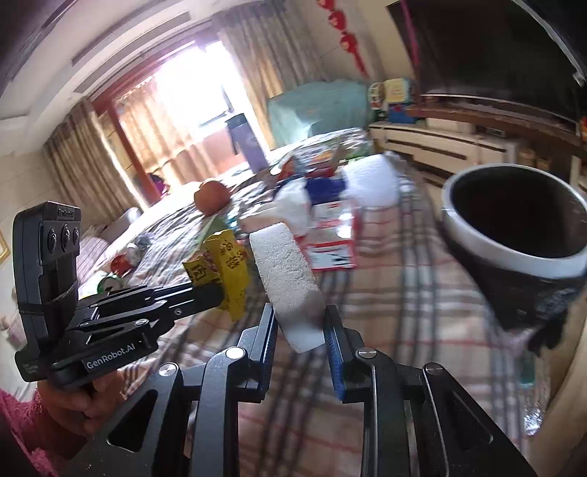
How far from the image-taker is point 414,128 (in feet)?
3.667

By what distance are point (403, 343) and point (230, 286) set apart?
0.131 metres

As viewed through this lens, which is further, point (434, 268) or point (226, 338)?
point (226, 338)

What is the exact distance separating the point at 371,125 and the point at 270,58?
1500 mm

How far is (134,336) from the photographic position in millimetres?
90

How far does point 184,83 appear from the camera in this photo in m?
2.468

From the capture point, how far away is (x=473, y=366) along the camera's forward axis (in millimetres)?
99

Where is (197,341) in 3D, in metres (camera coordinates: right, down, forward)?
(-0.104, 0.093, 0.205)

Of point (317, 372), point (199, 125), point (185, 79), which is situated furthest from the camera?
point (199, 125)

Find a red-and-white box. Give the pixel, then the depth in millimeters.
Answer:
(330, 239), 204 millimeters

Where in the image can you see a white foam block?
[286, 283]

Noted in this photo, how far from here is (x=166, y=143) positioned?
3.052 m

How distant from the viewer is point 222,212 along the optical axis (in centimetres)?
48.2

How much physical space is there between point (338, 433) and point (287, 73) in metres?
2.873

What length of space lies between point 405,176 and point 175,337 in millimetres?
389

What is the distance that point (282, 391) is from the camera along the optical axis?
14.3 centimetres

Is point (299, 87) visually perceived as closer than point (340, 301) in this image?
No

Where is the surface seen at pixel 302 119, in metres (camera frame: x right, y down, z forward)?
(0.033, -1.098, 1.647)

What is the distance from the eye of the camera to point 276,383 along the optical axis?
0.149 m
